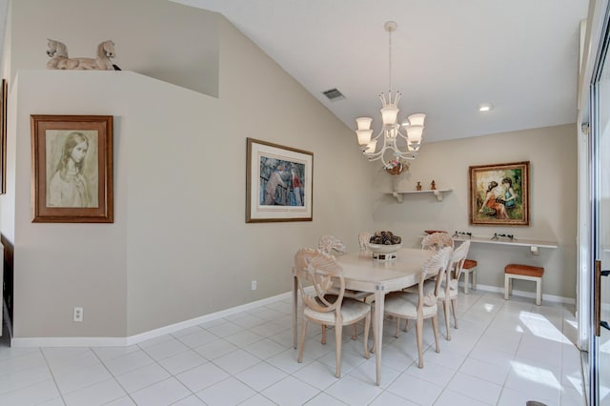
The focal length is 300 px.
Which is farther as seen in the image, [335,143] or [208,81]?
[335,143]

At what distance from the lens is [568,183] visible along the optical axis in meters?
4.13

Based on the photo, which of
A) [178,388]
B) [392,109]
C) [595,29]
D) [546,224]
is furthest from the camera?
[546,224]

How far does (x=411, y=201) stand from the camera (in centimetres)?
564

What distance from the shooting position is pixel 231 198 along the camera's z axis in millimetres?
3670

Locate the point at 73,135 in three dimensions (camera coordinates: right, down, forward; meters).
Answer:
(-2.11, -0.61, 2.76)

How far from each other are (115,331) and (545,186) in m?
5.57

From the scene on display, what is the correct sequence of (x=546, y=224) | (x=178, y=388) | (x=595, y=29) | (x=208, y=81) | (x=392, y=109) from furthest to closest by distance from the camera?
(x=546, y=224)
(x=208, y=81)
(x=392, y=109)
(x=178, y=388)
(x=595, y=29)

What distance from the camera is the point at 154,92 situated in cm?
299

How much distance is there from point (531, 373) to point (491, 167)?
3.18m

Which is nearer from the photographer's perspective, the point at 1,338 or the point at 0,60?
the point at 1,338

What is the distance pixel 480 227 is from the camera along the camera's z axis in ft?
15.9

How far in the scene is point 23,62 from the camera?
3.25m

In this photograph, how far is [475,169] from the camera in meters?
4.86

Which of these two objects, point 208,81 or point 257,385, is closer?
point 257,385

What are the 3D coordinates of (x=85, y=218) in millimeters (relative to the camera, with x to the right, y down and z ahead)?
(-2014, 144, 2777)

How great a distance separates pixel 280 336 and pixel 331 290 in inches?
32.8

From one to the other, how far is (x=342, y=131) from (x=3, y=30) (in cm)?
478

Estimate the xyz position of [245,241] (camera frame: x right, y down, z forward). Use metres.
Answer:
(-0.75, 0.49, 3.82)

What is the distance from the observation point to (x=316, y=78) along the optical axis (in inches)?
171

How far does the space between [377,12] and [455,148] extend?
291 cm

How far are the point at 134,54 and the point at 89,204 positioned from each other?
1.85m

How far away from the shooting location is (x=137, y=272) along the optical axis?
9.52 feet
